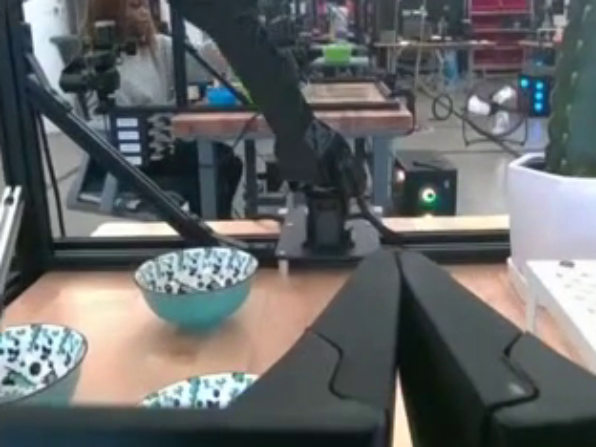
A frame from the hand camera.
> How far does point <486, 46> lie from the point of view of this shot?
~488.3 cm
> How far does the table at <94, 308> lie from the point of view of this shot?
~74.3 cm
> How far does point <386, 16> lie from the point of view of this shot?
~492.4 cm
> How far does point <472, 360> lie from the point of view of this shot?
~6.9 cm
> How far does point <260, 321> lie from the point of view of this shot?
~69.2 cm
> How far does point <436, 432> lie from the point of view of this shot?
~8.3 cm
